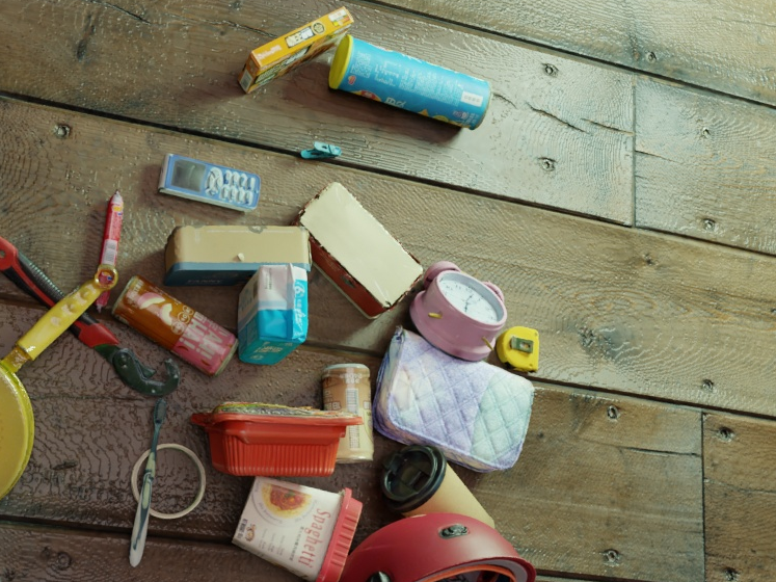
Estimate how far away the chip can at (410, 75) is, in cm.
128.0
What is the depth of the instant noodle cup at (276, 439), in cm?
106.2
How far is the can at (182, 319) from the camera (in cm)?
112.1
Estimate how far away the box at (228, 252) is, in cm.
114.5
